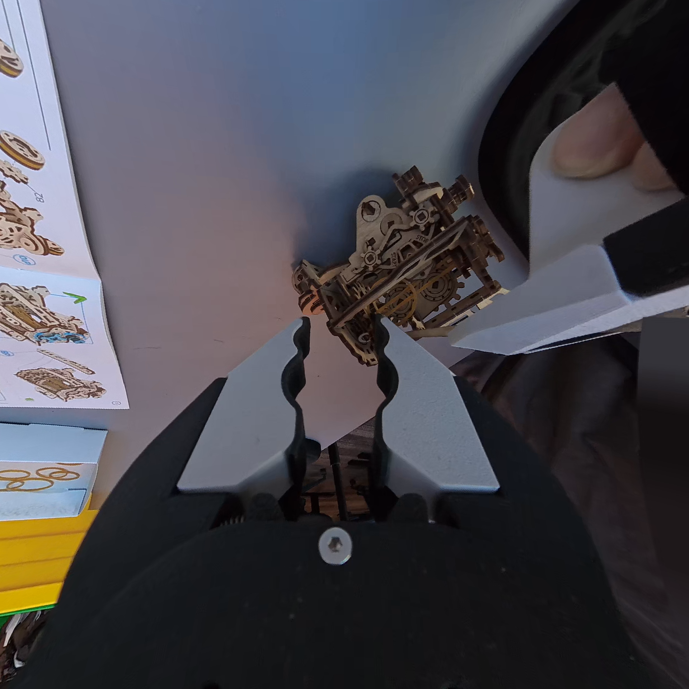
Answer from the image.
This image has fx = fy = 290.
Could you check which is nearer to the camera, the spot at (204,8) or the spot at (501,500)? The spot at (501,500).
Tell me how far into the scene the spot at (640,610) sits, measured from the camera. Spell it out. Two hundred eleven millimetres.
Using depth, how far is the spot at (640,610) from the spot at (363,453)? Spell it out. Two thousand five hundred seventy-three millimetres.
